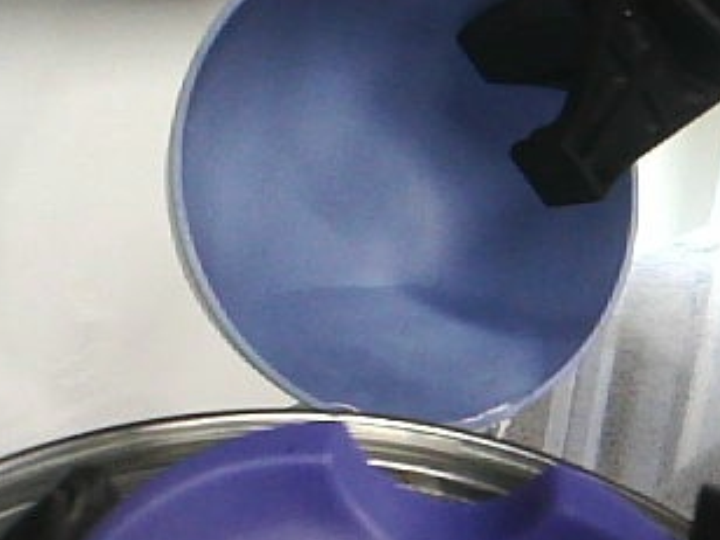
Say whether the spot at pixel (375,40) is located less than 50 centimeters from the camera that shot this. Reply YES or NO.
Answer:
YES
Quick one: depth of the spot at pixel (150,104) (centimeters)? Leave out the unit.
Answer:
54.7
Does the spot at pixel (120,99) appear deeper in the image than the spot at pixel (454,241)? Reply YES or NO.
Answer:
YES
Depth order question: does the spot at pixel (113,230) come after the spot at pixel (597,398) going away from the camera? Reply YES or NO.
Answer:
NO
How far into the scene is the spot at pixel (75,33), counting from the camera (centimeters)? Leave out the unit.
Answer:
50.3
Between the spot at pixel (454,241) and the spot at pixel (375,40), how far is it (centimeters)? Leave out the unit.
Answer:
7.1
